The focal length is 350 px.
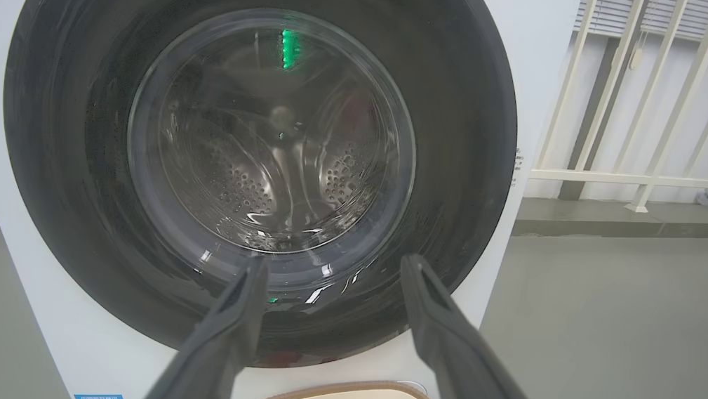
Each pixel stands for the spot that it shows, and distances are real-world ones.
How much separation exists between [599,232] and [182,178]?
1612 mm

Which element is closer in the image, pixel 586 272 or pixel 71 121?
pixel 71 121

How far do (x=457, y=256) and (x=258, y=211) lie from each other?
249 mm

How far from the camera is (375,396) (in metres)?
0.507

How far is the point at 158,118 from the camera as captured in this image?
0.345 m

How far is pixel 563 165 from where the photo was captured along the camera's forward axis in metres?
1.482

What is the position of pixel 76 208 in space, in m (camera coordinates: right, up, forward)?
(-0.276, -0.009, 0.319)

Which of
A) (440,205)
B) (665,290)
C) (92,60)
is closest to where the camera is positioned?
(92,60)

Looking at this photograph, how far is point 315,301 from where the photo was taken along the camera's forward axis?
0.423 metres

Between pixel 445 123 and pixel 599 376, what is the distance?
75.6 cm

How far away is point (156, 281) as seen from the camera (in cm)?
36.6

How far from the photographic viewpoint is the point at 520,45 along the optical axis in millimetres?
361

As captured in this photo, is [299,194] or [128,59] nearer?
[128,59]

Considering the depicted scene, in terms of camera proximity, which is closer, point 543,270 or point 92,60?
point 92,60

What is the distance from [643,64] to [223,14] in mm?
1555

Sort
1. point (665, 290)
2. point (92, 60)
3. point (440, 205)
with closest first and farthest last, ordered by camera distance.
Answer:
point (92, 60)
point (440, 205)
point (665, 290)

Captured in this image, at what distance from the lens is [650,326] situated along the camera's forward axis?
92.3 cm

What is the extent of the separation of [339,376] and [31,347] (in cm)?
68.0

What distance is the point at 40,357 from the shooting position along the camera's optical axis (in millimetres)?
628

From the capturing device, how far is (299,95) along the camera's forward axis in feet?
1.215

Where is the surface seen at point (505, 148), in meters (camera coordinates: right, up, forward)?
(0.149, 0.049, 0.345)

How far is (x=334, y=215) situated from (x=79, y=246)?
0.281m

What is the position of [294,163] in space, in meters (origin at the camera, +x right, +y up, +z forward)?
(-0.072, 0.043, 0.413)
